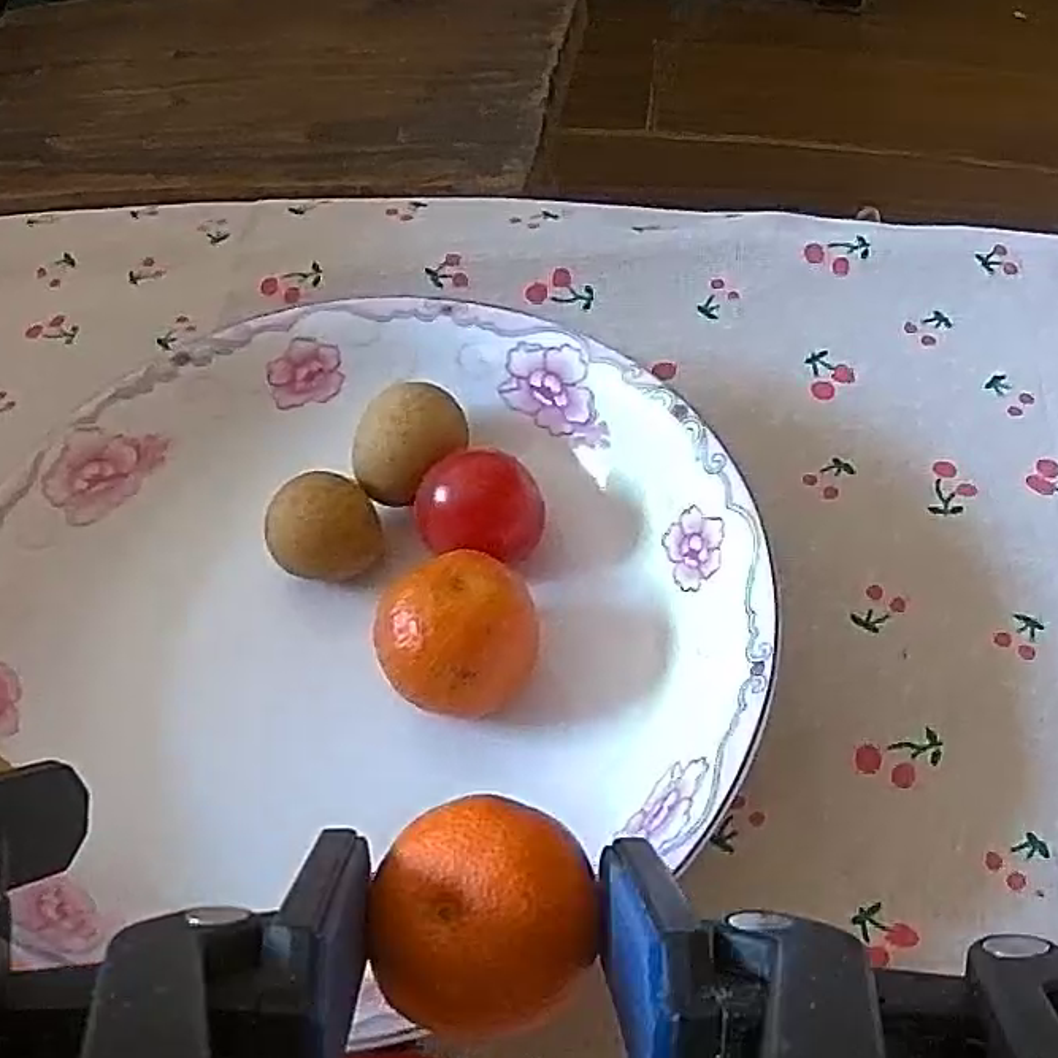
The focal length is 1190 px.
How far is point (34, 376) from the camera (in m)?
0.341
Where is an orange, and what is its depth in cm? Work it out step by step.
Location: (479, 900)
Opposite edges: (444, 805), (519, 1028)
Apparent size = √((519 − 444)² + (1028 − 805)²) = 235 px
True size ≈ 2.8 cm
Distance = focal length × true size ÷ apparent size = 1190 × 2.8 ÷ 235 = 14.2 cm
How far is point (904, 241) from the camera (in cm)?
31.6
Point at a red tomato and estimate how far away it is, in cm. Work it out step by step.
Location: (479, 498)
Opposite edges: (415, 494), (544, 511)
Apparent size = √((544 − 415)² + (511 − 494)²) = 130 px
True size ≈ 2.9 cm
Distance = focal length × true size ÷ apparent size = 1190 × 2.9 ÷ 130 = 26.5 cm
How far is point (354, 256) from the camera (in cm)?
34.3
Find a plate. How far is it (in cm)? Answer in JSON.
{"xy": [118, 627], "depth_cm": 27.1}
